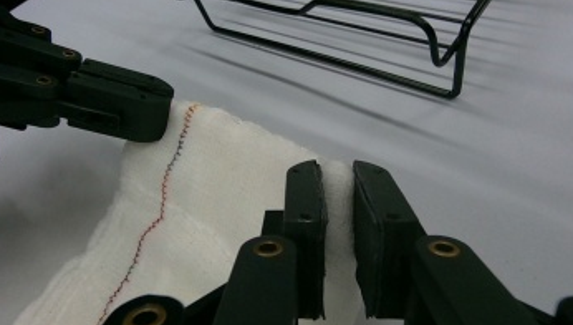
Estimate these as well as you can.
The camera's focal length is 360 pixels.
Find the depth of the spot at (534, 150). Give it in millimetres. 152 mm.
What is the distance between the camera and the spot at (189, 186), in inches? 6.4 in.
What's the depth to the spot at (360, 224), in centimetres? 8.8 cm.
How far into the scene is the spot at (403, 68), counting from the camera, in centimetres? 20.5 cm.
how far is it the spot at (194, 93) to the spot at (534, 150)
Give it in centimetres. 20.1 cm.
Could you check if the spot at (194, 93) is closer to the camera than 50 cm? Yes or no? Yes.
